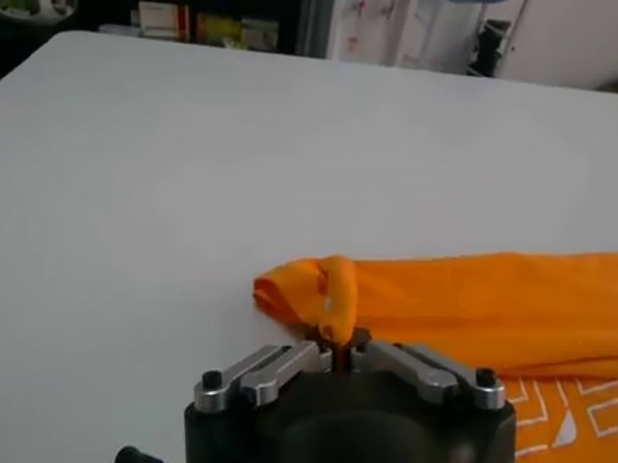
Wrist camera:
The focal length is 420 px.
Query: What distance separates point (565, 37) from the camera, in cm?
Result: Roughly 192.1 cm from the viewpoint.
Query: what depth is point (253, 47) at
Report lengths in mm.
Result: It's about 1641 mm away.
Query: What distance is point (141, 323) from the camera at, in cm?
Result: Looks like 22.2 cm.
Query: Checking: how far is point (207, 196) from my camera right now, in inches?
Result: Around 12.4 in.
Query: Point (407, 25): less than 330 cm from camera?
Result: yes
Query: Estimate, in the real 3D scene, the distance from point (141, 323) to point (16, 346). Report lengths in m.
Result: About 0.057 m, straight-line.
